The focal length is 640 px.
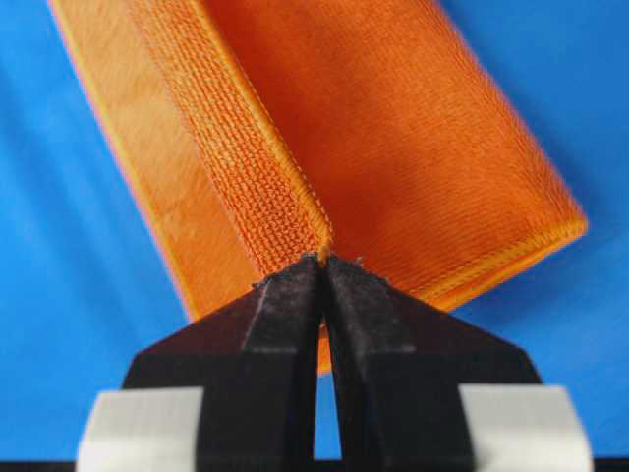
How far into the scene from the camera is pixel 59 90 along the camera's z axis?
0.924ft

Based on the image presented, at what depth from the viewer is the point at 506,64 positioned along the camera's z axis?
0.771 feet

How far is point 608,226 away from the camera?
0.22 metres

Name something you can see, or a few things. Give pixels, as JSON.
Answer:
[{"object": "towel", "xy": [286, 197]}]

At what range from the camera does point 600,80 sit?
227 mm

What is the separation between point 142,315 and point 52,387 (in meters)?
0.05

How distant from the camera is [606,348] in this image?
222mm

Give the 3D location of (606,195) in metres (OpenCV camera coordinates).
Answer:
(0.104, -0.018, 0.224)

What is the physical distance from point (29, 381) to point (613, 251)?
0.793ft

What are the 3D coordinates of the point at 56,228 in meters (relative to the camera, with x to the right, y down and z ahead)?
(-0.110, -0.007, 0.278)

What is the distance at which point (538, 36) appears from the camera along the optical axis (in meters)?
0.23

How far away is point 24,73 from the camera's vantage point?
0.941 ft

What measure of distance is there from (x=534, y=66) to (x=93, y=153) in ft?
0.60

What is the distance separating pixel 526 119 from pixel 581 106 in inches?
0.75

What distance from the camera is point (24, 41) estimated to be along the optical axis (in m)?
0.29
